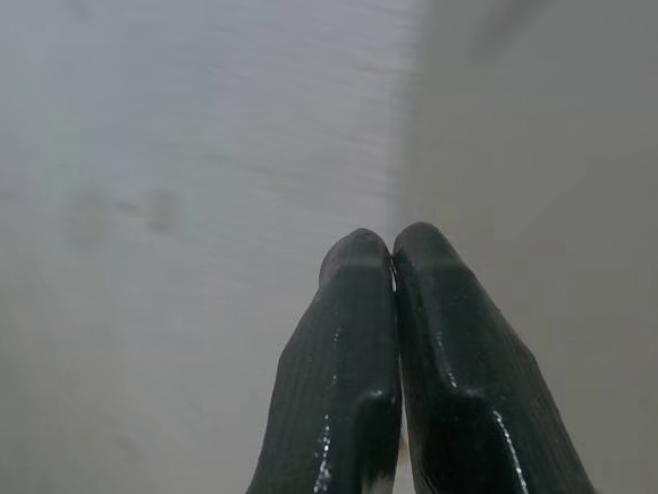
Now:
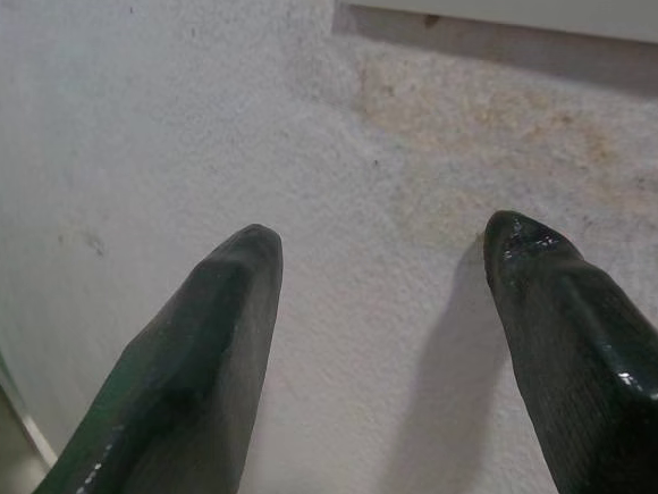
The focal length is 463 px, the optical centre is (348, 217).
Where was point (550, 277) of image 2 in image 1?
on the gripper
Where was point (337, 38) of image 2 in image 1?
hidden
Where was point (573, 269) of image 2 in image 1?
on the gripper
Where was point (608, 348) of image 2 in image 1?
on the gripper
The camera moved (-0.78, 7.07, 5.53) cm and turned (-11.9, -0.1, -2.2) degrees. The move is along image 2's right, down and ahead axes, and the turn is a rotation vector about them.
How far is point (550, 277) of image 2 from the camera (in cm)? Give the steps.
Same point in image 1: it moves with the camera, so can't triangulate
Estimated depth ≈ 8.1 cm
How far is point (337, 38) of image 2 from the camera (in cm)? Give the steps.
Same point in image 1: hidden, so can't triangulate
Estimated depth ≈ 12.5 cm
